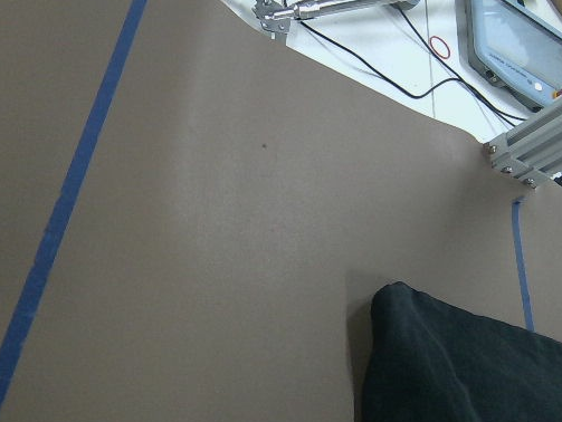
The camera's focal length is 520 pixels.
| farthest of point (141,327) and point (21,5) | point (21,5) |
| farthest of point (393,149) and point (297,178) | point (393,149) |
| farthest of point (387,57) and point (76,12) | point (387,57) |
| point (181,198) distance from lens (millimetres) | 344 |
